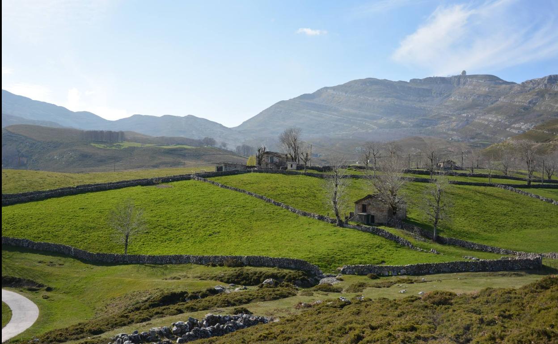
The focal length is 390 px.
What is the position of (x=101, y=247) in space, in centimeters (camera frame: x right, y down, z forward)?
(-2614, 1117, 5694)

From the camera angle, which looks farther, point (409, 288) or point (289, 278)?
point (289, 278)

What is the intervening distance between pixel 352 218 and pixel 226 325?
43.2 meters

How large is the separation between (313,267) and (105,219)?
39.9 meters

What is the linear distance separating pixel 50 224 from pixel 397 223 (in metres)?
57.3

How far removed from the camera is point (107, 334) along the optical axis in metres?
29.0

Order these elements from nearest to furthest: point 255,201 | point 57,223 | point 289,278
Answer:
point 289,278 → point 57,223 → point 255,201

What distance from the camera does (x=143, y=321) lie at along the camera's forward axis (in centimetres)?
3167

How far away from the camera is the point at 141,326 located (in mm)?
30203

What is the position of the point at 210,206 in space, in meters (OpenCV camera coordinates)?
(-13.01, 6.48, 73.19)

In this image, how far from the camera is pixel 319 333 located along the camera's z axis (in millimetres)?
24688

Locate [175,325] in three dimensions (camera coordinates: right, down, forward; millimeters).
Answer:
(-7568, 11245, 28359)

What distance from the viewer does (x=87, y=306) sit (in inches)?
1540

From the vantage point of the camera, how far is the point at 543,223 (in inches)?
2803

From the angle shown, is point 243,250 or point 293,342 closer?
point 293,342

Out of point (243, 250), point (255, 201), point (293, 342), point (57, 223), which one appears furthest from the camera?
point (255, 201)

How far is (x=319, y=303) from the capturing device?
108 ft

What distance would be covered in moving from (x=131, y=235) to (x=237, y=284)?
83.2 feet

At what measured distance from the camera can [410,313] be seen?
2570 centimetres

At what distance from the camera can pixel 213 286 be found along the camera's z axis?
3984cm

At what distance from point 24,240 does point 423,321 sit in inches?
2188

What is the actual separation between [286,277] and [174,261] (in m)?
16.9

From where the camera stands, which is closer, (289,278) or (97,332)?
(97,332)
